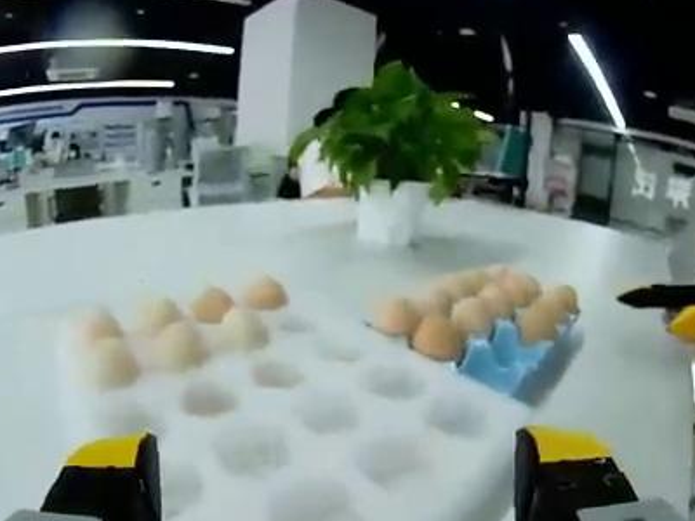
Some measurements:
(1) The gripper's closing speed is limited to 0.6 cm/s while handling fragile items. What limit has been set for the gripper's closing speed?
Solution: 0.6 cm/s
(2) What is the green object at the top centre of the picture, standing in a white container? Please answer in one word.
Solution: Plant
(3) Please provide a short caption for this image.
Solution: Two grippers' view of eggs in two trays on a white table, with a leafy plant behind them.
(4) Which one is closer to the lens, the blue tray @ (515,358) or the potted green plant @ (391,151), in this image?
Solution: The blue tray.
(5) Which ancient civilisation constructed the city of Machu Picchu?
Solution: The Inca civilisation
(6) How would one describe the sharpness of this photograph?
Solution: Soft and somewhat blurry
